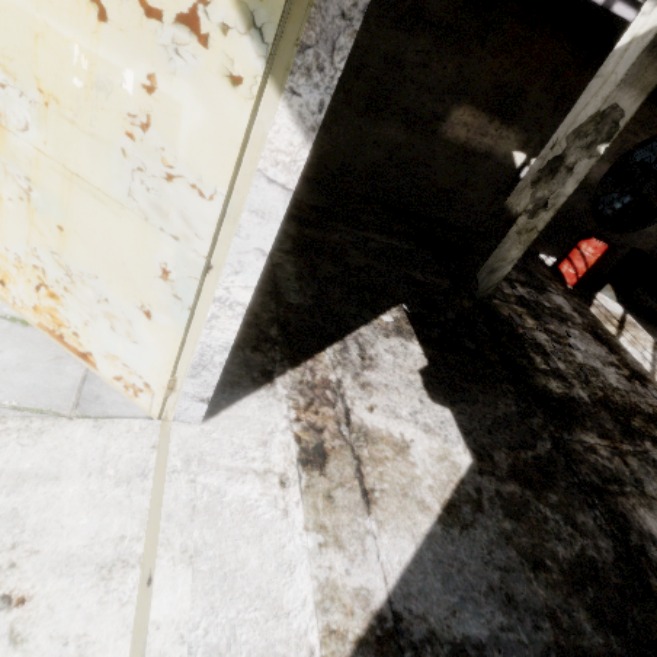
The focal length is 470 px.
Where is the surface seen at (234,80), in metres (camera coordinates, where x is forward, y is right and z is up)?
(2.13, -0.44, 1.16)

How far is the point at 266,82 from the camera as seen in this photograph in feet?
6.99

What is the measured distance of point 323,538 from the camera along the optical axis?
3.41 metres

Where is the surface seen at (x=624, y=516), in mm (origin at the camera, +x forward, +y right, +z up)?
(5111, 2981, -1918)

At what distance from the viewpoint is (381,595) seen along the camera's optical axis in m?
3.29

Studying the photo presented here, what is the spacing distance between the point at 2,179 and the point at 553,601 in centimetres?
524

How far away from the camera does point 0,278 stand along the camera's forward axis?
3.54m

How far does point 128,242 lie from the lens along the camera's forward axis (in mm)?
2816

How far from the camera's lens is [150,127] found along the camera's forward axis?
2.40 m

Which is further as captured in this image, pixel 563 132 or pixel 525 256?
pixel 525 256

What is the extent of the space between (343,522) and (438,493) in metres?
1.06

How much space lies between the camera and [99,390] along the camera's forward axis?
13.0 ft

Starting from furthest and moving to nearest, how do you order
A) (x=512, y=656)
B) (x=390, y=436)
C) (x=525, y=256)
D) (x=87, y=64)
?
(x=525, y=256) > (x=390, y=436) > (x=512, y=656) > (x=87, y=64)

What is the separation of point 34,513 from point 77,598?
0.63 metres

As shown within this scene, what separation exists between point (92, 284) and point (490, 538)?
380cm

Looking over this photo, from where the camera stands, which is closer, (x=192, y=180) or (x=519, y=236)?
(x=192, y=180)

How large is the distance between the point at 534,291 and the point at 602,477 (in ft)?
14.3

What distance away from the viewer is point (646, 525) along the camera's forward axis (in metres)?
5.15

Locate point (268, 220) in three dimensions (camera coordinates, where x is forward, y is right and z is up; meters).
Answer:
(2.59, -0.35, 0.61)

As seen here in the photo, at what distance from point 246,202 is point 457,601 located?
10.4 feet

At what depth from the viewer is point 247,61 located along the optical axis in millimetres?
2067

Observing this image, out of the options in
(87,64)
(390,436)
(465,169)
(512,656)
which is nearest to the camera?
(87,64)

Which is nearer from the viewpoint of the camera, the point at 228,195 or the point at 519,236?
the point at 228,195
